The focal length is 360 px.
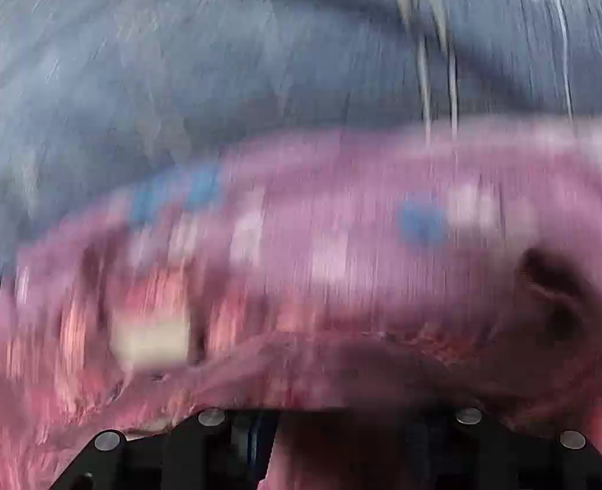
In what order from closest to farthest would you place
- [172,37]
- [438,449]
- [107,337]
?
1. [438,449]
2. [172,37]
3. [107,337]

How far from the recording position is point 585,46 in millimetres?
115

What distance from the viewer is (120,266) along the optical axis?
21.7 cm

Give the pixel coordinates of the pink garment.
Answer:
[331,381]

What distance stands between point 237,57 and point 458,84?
112mm

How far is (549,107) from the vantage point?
0.14m

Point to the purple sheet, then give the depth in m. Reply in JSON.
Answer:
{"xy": [447, 218], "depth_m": 0.158}

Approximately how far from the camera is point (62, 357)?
0.641ft

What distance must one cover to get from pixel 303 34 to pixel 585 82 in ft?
0.48

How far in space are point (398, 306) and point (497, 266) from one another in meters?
0.05

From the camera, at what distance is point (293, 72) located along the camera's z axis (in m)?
0.17

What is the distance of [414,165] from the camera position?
17.1 centimetres

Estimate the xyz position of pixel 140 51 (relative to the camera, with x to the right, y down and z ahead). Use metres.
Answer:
(-0.094, -0.110, 0.169)

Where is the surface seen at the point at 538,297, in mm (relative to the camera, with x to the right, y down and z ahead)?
(99, 22, 126)

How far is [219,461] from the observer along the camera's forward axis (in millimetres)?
70

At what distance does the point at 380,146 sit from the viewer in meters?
0.18

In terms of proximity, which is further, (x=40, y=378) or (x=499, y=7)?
(x=40, y=378)

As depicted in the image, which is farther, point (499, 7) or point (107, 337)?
point (107, 337)

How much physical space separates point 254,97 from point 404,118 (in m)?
0.08
